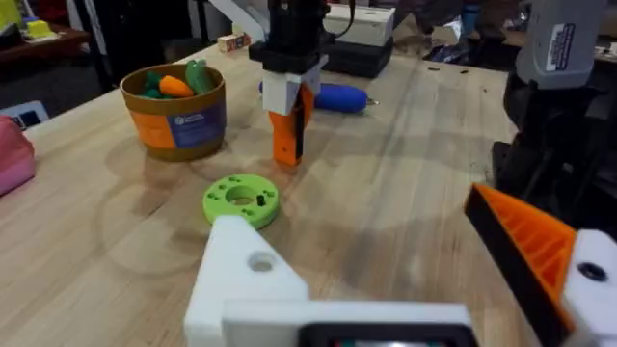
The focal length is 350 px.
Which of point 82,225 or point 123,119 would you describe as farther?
point 123,119

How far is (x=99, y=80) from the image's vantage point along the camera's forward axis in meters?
2.66

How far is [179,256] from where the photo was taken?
1.197 ft

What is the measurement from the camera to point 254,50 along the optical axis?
380 mm

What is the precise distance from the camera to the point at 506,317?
0.32 meters

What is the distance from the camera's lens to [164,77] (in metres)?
0.53

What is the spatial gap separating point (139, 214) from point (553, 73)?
484mm

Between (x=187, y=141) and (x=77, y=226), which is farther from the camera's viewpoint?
(x=187, y=141)

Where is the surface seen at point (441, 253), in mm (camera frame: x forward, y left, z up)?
(379, -146, -83)

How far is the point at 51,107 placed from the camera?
2528mm

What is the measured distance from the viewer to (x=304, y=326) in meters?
0.10

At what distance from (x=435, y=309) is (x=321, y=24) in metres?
0.35

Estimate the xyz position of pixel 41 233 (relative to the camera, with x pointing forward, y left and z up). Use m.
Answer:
(0.386, 0.290, -0.062)

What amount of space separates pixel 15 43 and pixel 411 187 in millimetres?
1477

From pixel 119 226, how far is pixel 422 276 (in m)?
0.34

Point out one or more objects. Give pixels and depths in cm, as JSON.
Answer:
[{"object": "green disc", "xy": [242, 199], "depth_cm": 43.5}, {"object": "bucket", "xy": [175, 108], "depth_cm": 44.3}]

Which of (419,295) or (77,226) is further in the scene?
(77,226)

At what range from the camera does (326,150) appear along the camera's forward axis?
21.25 inches
